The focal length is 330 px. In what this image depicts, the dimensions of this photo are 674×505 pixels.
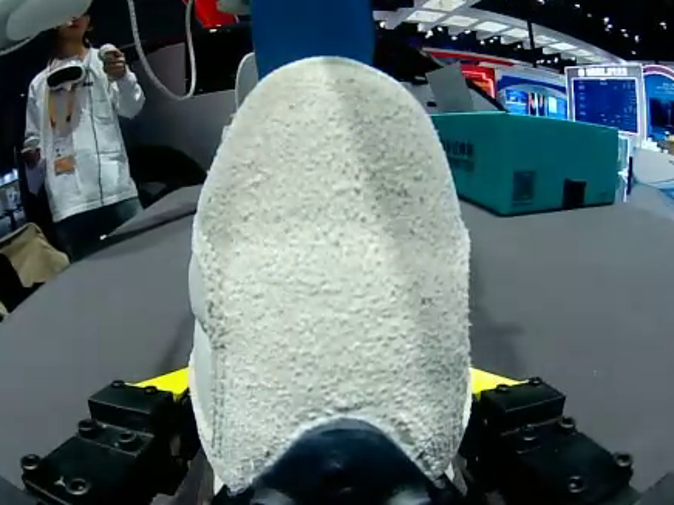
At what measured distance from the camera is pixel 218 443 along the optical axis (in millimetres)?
57

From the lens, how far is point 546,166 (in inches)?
15.22

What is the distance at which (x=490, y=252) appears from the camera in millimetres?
304

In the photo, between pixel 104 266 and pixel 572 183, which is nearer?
pixel 104 266

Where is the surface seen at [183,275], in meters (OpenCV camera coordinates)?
(-0.155, 0.024, 0.305)

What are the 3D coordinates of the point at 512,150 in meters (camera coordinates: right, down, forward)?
(0.231, -0.133, 0.372)

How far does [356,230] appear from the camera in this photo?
6.2 cm

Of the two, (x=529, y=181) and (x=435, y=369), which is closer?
(x=435, y=369)

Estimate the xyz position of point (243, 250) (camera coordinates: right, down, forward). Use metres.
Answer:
(-0.018, 0.000, 0.062)

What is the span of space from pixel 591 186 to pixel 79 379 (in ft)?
2.202

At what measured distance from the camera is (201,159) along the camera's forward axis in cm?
239.4

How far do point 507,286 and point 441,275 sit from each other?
0.210 m

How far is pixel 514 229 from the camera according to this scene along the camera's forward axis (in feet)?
1.173

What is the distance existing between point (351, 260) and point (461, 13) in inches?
291.05

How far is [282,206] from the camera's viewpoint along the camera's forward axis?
0.062 meters

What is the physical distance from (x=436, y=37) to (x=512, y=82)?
1.820 meters

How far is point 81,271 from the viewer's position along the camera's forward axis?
331 millimetres

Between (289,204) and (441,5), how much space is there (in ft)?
23.663

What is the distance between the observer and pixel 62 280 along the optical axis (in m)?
0.307

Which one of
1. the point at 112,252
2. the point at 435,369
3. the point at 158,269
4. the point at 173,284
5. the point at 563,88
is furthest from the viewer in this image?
the point at 563,88

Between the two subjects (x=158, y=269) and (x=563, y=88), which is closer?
(x=158, y=269)

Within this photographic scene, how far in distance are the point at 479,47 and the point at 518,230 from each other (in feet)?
23.272

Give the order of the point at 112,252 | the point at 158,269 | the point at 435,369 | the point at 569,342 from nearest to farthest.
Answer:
the point at 435,369, the point at 569,342, the point at 158,269, the point at 112,252
